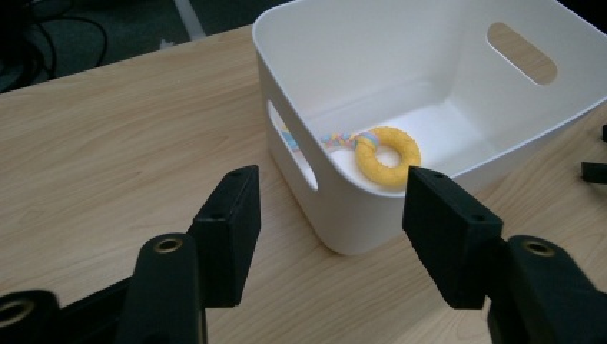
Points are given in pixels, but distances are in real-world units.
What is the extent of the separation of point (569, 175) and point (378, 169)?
24.5 cm

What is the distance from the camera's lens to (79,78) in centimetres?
39.0

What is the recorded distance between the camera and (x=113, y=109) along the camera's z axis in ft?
1.207

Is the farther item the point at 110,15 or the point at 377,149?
the point at 110,15

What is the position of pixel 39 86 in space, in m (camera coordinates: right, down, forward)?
(-0.325, -0.105, 0.379)

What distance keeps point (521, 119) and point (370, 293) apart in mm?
242

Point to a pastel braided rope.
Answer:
(342,138)

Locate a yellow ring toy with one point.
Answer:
[387, 155]

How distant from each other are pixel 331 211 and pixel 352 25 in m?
0.180

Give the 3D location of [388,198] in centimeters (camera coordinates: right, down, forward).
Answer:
(4.5, 1.4, 16.6)

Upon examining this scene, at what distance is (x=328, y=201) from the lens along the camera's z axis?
215 millimetres

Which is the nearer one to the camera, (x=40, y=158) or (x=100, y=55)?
(x=40, y=158)

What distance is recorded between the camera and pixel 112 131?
0.353 m

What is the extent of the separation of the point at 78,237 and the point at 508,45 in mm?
626

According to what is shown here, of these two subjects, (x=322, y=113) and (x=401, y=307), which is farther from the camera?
(x=322, y=113)

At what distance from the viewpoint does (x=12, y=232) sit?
289 mm

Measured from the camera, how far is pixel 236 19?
1.456m

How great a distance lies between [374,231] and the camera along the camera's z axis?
0.760 feet

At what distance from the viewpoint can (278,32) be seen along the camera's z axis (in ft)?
0.821
